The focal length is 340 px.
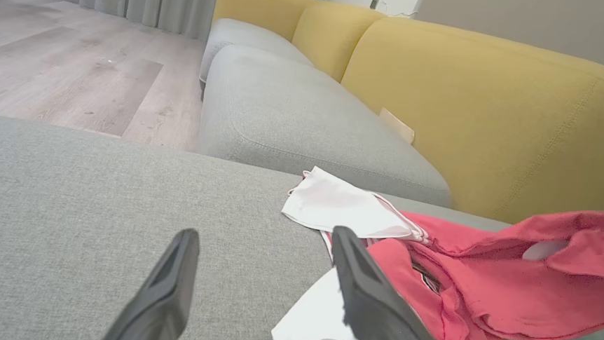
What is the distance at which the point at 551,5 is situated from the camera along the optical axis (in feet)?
3.85

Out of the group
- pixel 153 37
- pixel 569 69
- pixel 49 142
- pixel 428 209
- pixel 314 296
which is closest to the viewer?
pixel 314 296

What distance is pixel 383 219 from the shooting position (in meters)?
0.37

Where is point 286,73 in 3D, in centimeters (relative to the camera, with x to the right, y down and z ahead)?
(-5.7, -32.4, 120.6)

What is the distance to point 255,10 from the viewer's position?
8.911 ft

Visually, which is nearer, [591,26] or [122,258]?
[122,258]

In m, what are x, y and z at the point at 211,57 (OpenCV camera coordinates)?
(-0.455, -0.563, 1.734)

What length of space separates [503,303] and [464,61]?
0.83m

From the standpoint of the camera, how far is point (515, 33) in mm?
1276

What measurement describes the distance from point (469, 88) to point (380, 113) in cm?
38.6

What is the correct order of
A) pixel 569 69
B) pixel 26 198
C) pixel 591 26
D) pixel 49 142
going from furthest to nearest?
pixel 591 26
pixel 569 69
pixel 49 142
pixel 26 198

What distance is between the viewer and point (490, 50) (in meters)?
0.97

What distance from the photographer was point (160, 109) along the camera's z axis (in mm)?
1540

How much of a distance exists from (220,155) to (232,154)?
37 millimetres

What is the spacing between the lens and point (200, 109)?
173.3 centimetres

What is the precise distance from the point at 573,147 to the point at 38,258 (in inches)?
34.80

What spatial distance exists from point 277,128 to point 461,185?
1.583 ft

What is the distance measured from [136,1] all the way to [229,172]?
355.6 centimetres

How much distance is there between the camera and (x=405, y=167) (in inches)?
31.24

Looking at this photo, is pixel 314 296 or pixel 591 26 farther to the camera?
pixel 591 26

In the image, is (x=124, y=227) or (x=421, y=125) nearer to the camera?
(x=124, y=227)

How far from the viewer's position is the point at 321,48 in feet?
6.78

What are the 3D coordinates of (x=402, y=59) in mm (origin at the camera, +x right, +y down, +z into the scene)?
(346, -382, 1287)
